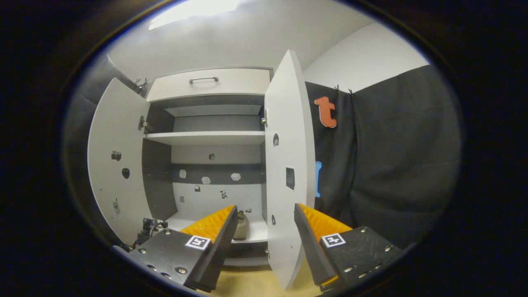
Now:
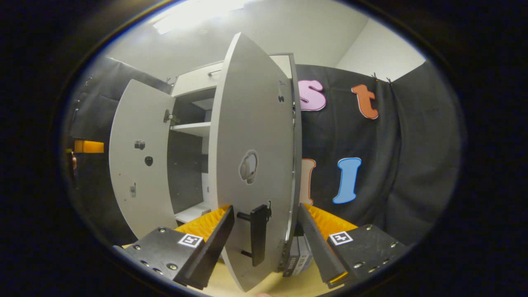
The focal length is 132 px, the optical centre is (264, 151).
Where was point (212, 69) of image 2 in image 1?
[195, 77]
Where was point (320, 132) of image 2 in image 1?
hidden
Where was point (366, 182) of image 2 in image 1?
[328, 182]
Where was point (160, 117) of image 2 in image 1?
[135, 124]
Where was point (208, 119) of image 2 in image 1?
[181, 128]
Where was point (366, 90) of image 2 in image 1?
[327, 102]
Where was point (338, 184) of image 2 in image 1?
hidden
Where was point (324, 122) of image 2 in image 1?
hidden
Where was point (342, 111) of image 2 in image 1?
hidden
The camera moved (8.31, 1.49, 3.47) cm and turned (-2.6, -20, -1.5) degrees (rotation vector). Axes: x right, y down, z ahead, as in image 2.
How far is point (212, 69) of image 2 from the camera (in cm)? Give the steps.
In image 1: (195, 77)
Lens distortion: too large to triangulate
Depth by eye ~ 41.2 cm
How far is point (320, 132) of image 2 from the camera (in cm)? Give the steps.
In image 1: hidden, so can't triangulate
Depth by eye ~ 67.2 cm
